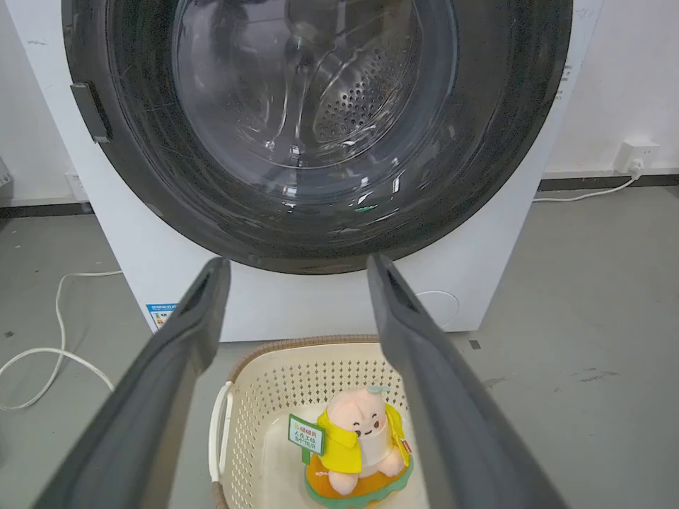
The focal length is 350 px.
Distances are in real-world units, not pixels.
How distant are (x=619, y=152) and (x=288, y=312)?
1143mm

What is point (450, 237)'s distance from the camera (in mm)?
525

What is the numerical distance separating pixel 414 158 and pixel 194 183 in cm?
27.5

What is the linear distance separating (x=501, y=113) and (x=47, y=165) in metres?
1.213

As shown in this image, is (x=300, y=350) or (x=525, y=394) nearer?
(x=300, y=350)

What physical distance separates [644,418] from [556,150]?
0.763m

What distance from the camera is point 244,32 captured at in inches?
14.05

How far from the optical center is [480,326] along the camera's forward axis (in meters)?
0.735

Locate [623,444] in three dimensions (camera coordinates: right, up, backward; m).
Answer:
(0.438, -0.294, -0.557)

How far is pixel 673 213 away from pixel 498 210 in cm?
93.7

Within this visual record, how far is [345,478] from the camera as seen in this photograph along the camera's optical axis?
1.366 feet

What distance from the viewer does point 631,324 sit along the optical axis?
2.440 ft

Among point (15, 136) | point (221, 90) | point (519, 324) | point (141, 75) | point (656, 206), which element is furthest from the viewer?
point (656, 206)

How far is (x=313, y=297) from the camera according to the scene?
582 mm

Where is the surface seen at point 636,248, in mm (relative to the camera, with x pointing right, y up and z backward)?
(760, 16, -930)

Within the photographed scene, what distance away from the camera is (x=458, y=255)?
552 mm

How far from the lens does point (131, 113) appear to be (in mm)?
351

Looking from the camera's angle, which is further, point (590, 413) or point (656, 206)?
point (656, 206)

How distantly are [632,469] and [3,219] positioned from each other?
1.727 m

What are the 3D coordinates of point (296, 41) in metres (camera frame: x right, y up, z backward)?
(-0.048, 0.235, -0.369)

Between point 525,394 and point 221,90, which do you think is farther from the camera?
point 525,394

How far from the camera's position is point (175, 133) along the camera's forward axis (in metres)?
0.384

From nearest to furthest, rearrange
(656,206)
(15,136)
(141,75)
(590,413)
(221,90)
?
(141,75)
(221,90)
(590,413)
(15,136)
(656,206)
